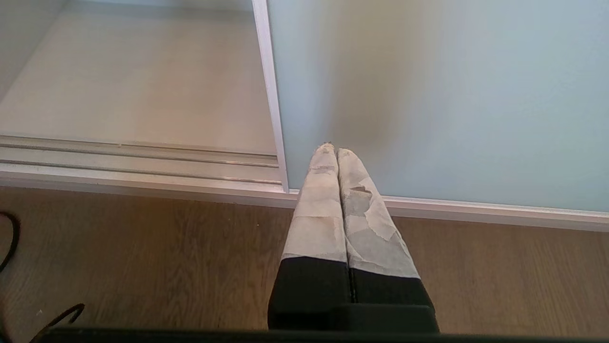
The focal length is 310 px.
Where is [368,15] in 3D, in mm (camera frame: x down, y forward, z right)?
(-151, 296, 60)

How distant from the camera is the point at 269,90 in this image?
394mm

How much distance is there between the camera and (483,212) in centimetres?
69.0

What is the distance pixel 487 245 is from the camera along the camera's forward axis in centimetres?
70.9

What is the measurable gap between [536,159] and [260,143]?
0.549m

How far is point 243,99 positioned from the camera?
792 millimetres

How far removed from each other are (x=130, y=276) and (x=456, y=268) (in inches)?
28.59

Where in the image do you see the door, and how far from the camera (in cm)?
[428, 95], 38.9 cm

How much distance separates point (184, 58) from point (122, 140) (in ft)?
0.931

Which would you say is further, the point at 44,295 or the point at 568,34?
the point at 44,295

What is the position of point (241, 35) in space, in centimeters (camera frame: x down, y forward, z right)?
(-39.8, 89.2, -18.8)

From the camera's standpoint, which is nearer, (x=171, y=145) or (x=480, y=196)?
(x=480, y=196)

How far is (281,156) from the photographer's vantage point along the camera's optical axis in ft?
1.779

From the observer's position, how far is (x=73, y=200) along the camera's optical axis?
29.23 inches

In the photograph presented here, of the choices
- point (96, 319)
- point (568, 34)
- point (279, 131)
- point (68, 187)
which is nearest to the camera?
point (568, 34)

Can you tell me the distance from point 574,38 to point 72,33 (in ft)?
3.762

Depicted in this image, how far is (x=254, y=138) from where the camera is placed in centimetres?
74.3

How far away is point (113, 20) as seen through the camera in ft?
2.992
